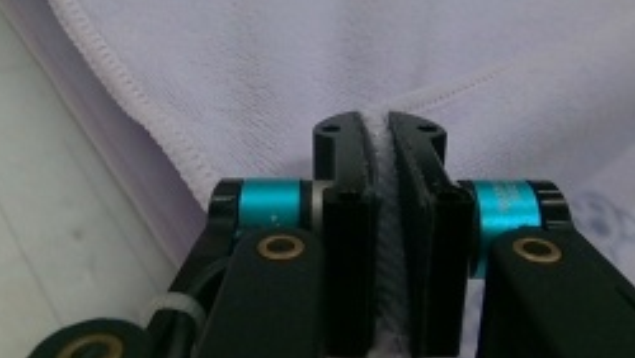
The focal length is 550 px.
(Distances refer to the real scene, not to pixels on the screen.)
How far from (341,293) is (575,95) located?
12.2cm

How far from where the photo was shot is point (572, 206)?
16.5cm

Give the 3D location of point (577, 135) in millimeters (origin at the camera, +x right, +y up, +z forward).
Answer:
(81, 14, 170)

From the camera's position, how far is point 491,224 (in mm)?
81

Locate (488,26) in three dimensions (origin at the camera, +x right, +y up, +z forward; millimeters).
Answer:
(66, 59, 209)

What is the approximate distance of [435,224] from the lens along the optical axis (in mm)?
78

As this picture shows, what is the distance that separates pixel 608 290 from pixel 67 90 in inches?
5.30

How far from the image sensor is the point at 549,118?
16.0 cm

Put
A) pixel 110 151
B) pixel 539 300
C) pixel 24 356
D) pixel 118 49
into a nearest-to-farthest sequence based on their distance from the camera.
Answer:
pixel 539 300 → pixel 24 356 → pixel 110 151 → pixel 118 49

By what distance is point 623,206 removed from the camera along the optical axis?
169mm

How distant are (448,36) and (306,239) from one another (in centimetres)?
14.9

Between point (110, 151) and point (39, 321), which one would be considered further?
point (110, 151)

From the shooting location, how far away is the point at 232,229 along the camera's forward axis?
0.265 ft

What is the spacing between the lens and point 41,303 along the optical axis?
11.9 cm

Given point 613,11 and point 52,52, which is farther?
point 613,11

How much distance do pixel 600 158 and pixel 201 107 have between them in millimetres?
128

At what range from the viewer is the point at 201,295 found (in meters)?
0.070

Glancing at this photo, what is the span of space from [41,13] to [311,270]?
0.134 metres

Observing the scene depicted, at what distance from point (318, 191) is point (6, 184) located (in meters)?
0.089

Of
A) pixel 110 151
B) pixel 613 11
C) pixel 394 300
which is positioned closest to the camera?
pixel 394 300

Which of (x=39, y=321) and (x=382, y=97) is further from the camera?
(x=382, y=97)

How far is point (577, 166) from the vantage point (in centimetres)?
17.3

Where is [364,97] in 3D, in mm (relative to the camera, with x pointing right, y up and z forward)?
(15, 26, 172)
